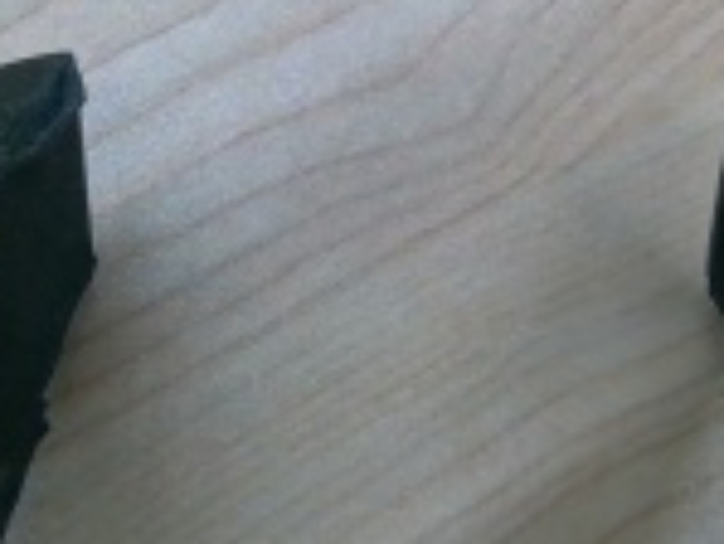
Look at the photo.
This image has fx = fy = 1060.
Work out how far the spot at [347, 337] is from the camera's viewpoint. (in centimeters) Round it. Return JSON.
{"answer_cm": 11}
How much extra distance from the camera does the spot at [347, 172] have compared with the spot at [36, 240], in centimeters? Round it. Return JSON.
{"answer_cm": 3}
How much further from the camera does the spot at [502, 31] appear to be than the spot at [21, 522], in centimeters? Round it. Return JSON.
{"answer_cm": 2}
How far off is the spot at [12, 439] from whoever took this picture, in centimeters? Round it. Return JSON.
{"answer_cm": 8}
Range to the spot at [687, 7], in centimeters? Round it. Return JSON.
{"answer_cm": 12}
